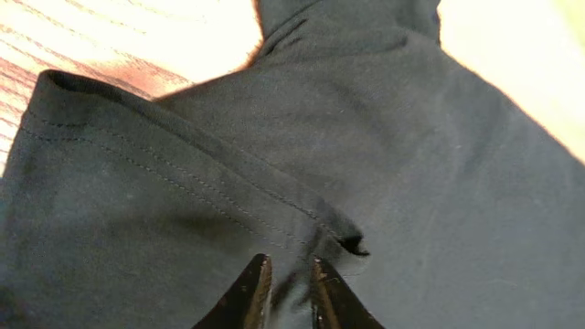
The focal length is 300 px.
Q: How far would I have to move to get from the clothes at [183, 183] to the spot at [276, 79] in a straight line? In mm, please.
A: My estimate is 75 mm.
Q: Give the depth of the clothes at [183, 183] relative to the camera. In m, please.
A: Depth: 0.147 m.
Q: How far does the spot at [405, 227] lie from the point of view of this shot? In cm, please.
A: Its depth is about 21.1 cm.
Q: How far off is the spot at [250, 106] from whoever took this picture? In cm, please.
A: Somewhere near 16.1 cm.
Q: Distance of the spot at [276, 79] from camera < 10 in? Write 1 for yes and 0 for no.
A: 1
